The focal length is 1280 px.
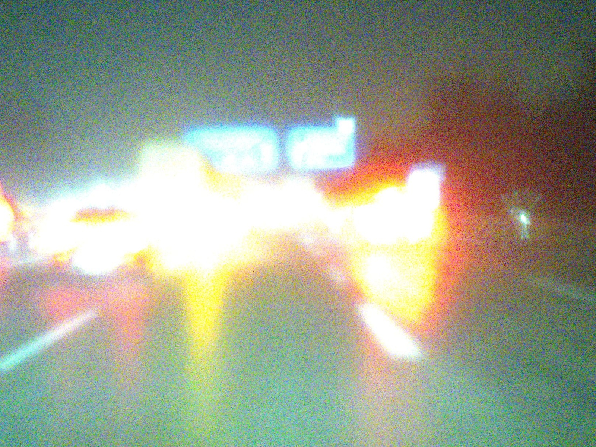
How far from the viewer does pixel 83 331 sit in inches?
579

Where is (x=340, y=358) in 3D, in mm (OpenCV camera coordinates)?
(414, 1313, 12458)

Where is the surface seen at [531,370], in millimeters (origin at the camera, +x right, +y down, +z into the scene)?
(2156, 1346, 11803)

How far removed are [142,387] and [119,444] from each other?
2.21m

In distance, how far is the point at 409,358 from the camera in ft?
41.8

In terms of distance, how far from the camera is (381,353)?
12848 mm

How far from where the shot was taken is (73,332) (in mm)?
14529

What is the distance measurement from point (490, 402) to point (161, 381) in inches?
113

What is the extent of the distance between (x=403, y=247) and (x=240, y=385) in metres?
28.5

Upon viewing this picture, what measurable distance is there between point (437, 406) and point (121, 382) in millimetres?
2694

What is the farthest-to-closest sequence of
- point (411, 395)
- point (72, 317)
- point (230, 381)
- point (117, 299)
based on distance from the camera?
point (117, 299), point (72, 317), point (230, 381), point (411, 395)

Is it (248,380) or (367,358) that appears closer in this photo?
(248,380)

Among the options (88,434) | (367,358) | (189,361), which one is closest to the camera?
(88,434)

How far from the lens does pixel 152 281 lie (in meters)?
21.7

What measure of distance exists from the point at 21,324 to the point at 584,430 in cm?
850

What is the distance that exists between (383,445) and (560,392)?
2648 millimetres

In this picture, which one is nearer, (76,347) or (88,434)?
(88,434)

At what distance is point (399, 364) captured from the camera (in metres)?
11.7

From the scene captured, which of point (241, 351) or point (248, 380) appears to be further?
point (241, 351)

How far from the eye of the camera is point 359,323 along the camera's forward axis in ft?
52.2

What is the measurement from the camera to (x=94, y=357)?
12040 millimetres

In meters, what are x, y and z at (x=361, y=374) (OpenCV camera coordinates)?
(0.56, 1.32, 11.20)

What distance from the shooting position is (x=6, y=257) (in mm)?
32751
